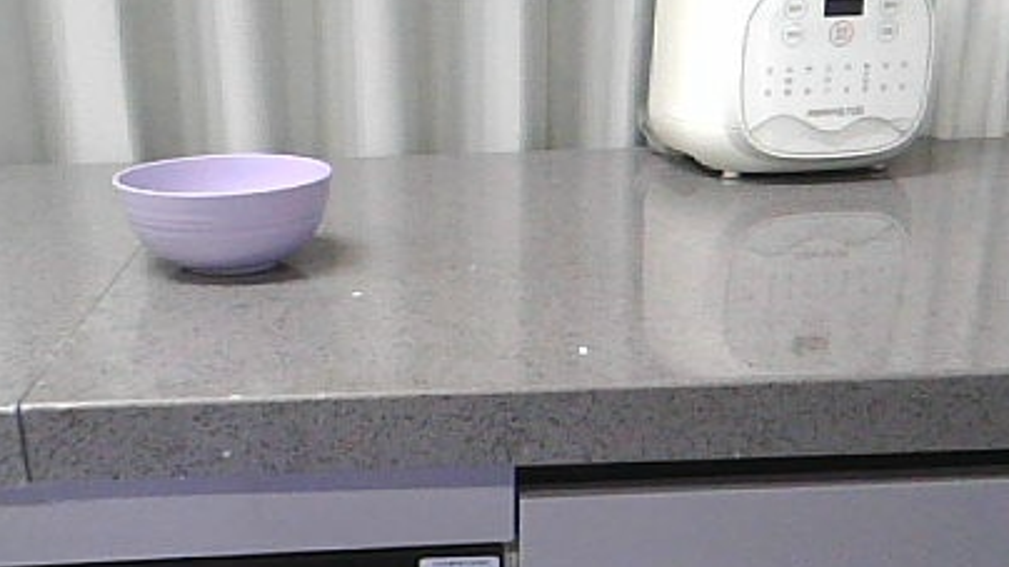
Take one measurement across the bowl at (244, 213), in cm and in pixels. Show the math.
Physical span ~ 11.4 cm
Endpoints: (128, 213), (323, 213)
Span in pixels = 323 - 128 = 195 px
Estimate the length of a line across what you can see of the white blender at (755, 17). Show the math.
Physical span ~ 21.2 cm
Endpoints: (655, 17), (932, 17)
Span in pixels = 932 - 655 = 277 px
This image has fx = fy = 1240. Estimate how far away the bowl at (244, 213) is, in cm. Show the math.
Distance from the camera = focal length * physical span / span in pixels = 1240 * 11.4 / 195 = 72.5 cm
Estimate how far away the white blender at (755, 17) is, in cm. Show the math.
Distance from the camera = focal length * physical span / span in pixels = 1240 * 21.2 / 277 = 94.9 cm
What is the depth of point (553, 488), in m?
0.60
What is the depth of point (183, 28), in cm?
113.5
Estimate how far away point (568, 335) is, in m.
0.63
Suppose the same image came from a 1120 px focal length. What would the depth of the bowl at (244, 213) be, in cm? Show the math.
Distance from the camera = focal length * physical span / span in pixels = 1120 * 11.4 / 195 = 65.5 cm
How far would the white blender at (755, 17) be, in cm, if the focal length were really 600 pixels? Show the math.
Distance from the camera = focal length * physical span / span in pixels = 600 * 21.2 / 277 = 45.9 cm
